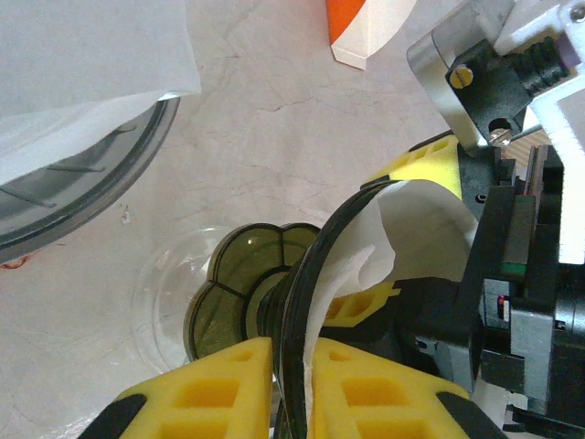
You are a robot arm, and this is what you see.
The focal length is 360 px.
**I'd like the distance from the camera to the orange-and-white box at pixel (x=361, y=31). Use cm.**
That's 35.3 cm.

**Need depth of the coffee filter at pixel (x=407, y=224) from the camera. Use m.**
Approximately 0.142 m.

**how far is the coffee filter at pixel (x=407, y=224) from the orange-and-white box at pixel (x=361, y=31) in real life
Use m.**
~0.284 m

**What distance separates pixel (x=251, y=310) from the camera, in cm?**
16.4 cm or so.

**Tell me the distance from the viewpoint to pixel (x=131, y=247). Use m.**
The depth is 0.228 m.

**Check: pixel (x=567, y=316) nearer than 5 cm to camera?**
No

